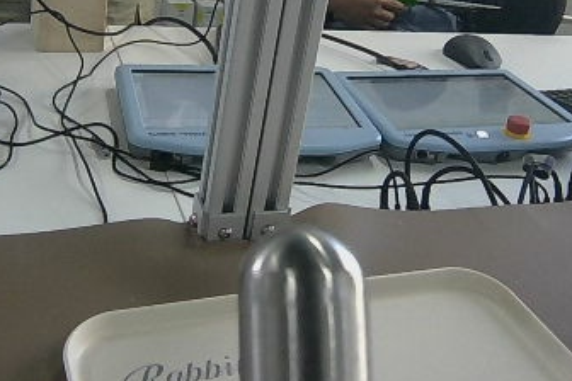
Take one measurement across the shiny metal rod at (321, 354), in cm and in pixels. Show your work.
Physical size: about 2.0 cm
Endpoints: (241, 357), (368, 353)
Size in pixels = sqrt((368 - 241)^2 + (357 - 353)^2) = 127 px
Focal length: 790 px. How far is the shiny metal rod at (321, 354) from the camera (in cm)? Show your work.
Depth = focal length * physical size / size in pixels = 790 * 2.0 / 127 = 12.4 cm
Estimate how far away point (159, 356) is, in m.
0.462
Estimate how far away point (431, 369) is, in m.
0.485
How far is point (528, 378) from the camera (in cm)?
48.9
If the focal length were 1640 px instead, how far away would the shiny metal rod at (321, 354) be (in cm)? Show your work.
Depth = focal length * physical size / size in pixels = 1640 * 2.0 / 127 = 25.8 cm
